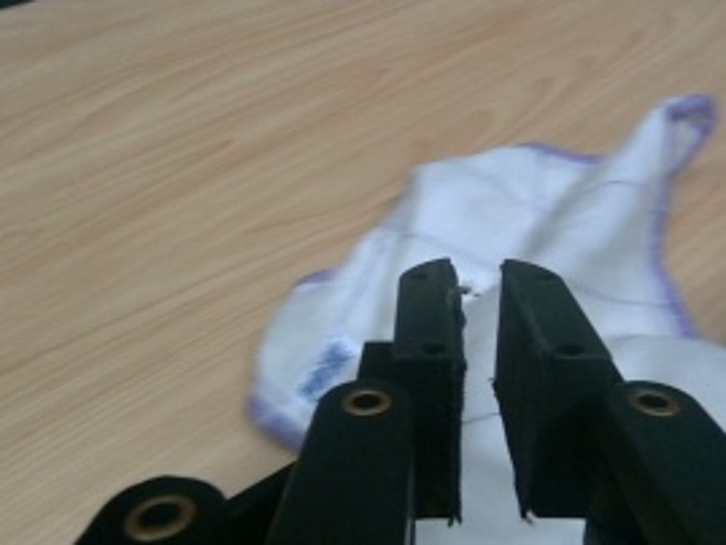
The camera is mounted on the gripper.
Could you figure out which of pixel (322, 273) and pixel (530, 71) is farther away?
a: pixel (322, 273) b: pixel (530, 71)
b: pixel (530, 71)

How far does pixel (338, 330) lie from the point of view of this shot?
a: 628 mm b: 203 mm c: 116 mm d: 357 mm
b: 203 mm

Can you see whether pixel (721, 327) or pixel (144, 182) is farther from the camera?
a: pixel (144, 182) b: pixel (721, 327)
a: pixel (144, 182)

How far is pixel (530, 71) from pixel (338, 330)?
a: 133 mm b: 208 mm
b: 208 mm

how far away is pixel (667, 98) from the camera in this shot
a: 621 mm b: 1262 mm c: 306 mm d: 150 mm
c: 306 mm

dist pixel (667, 98) to pixel (721, 327)?
a: 78 mm b: 150 mm
b: 150 mm

I need the actual distance from pixel (322, 273) to pixel (152, 284), not the on-screen one.
a: 22 mm b: 38 mm c: 67 mm d: 13 mm
c: 67 mm

depth from camera for pixel (152, 284)
a: 119 mm b: 238 mm
b: 238 mm

